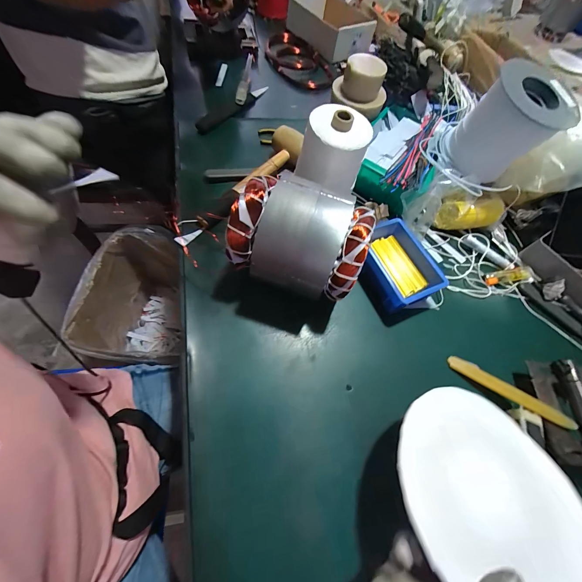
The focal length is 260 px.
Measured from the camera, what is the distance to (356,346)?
1.343 feet

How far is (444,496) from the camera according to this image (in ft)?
0.832

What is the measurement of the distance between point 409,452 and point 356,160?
39.7cm

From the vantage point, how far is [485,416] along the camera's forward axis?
31.5 centimetres

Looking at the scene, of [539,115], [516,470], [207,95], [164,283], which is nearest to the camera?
[516,470]

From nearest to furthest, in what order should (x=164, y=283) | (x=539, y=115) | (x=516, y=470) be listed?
1. (x=516, y=470)
2. (x=539, y=115)
3. (x=164, y=283)

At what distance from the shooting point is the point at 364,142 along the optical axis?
379 millimetres

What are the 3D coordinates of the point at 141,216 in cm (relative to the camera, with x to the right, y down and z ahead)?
(-55.5, -27.7, 97.1)

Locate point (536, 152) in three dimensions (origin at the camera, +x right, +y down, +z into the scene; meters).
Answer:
(0.442, -0.250, 0.464)

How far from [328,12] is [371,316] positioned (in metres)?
1.010

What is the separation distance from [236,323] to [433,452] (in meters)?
0.288

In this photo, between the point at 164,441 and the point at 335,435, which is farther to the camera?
the point at 164,441

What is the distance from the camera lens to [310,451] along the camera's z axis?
0.344 metres

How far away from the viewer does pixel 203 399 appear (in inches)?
14.38

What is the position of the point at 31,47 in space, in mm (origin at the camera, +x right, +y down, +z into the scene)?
(-554, -519, 552)

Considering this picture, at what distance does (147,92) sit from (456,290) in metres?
0.899

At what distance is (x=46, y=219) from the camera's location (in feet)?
0.525

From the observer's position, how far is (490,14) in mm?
1061

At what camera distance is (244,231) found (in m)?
0.329

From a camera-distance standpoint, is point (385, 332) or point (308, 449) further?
point (385, 332)

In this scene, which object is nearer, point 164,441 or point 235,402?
point 235,402

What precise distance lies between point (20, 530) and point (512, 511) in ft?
1.387

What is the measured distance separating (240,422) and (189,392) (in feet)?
0.264
